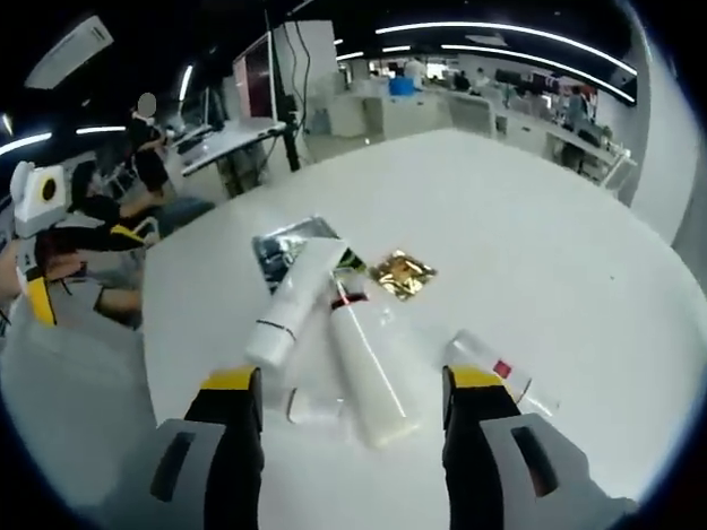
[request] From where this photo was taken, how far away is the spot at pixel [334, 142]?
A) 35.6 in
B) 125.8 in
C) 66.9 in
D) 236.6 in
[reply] B) 125.8 in
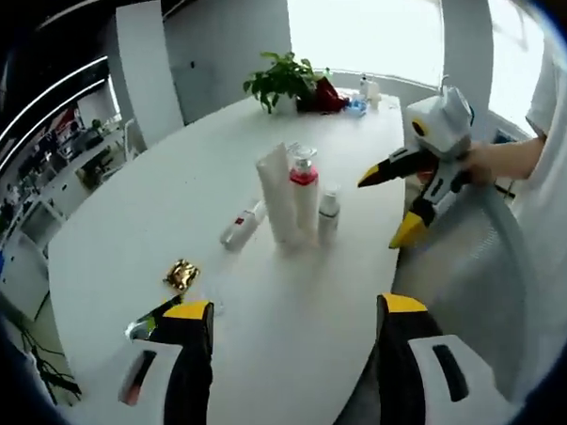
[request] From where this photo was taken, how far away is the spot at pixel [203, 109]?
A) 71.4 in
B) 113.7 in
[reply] B) 113.7 in
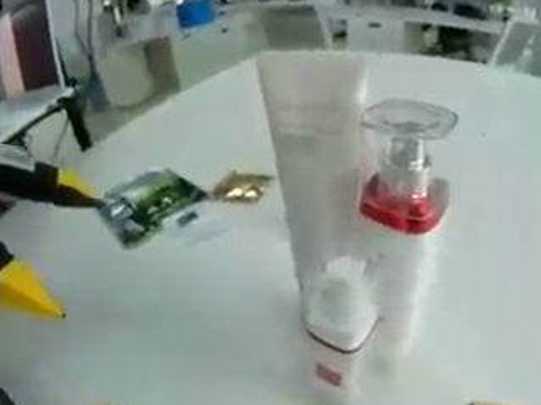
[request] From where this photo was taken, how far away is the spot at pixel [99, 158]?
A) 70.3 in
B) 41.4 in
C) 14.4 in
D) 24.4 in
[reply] D) 24.4 in
